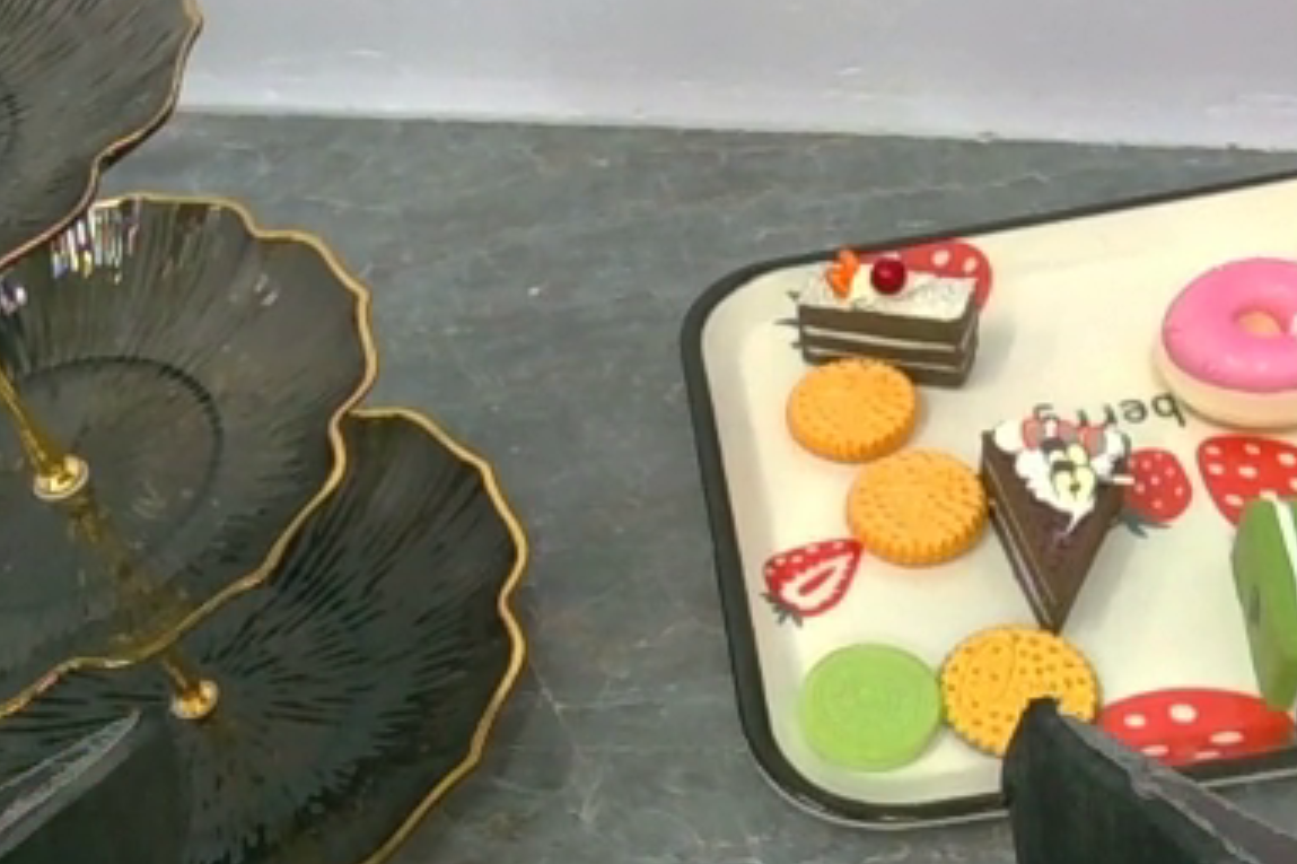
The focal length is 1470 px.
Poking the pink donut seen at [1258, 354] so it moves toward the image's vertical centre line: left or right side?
Right.
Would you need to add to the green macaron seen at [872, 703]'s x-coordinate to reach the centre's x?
No.
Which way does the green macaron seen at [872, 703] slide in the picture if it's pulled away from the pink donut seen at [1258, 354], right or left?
Left.
